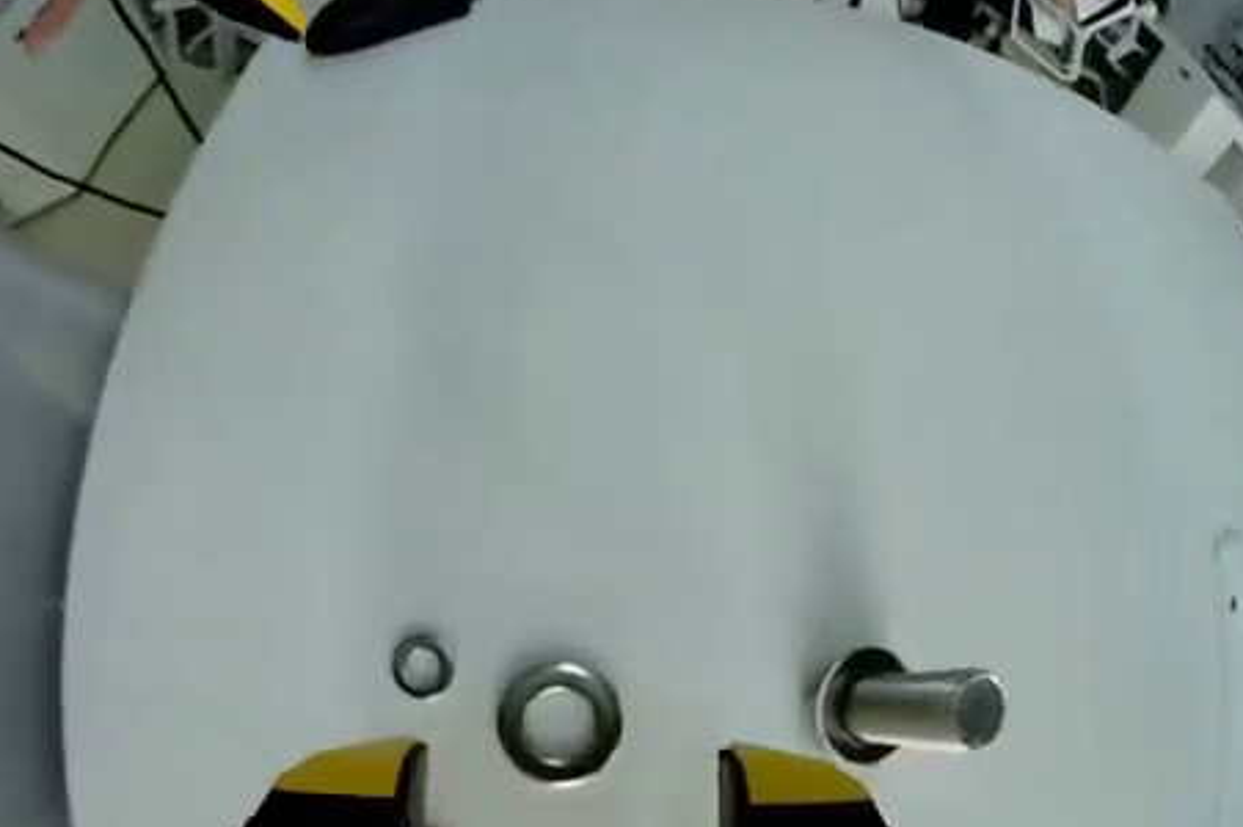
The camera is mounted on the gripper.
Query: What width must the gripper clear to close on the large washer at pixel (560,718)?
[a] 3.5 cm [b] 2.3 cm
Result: a
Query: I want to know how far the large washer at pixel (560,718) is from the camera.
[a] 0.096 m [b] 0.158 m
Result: b
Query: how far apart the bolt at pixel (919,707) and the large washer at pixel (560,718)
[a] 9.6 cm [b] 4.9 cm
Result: a
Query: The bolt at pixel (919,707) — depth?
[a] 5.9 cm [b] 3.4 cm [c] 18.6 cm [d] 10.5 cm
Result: d
